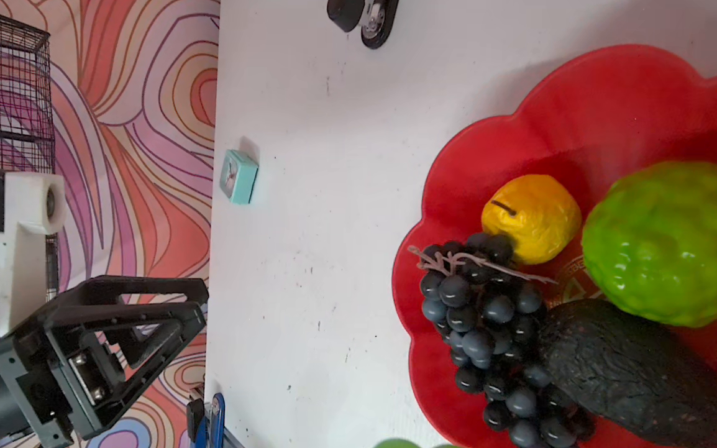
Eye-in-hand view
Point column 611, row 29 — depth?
12.1 inches
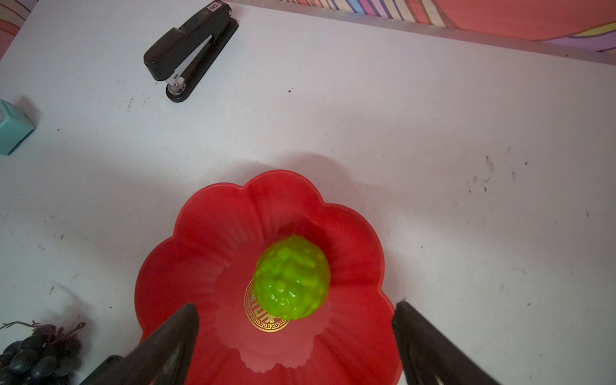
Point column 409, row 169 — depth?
10.3 inches
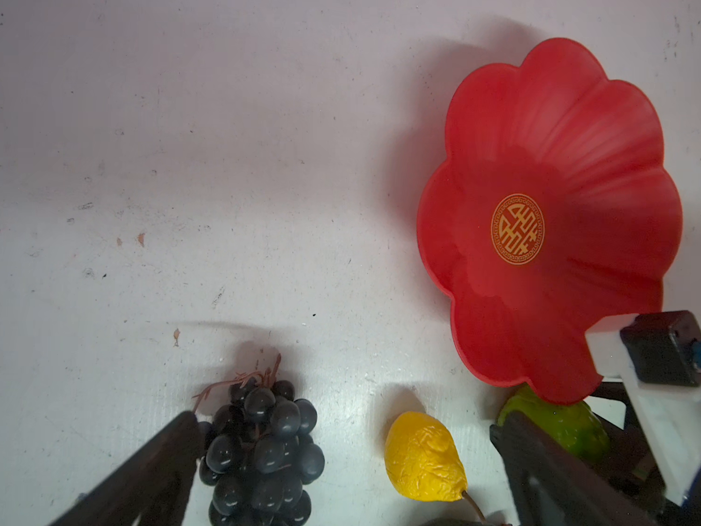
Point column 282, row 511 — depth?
7.5 inches
